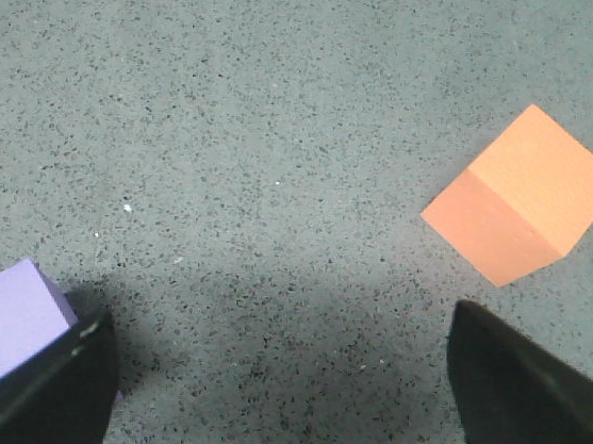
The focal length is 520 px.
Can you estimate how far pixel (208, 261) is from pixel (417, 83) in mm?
183
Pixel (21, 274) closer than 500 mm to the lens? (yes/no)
Yes
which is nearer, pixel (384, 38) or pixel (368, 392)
pixel (368, 392)
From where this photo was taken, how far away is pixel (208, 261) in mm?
277
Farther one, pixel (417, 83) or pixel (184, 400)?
pixel (417, 83)
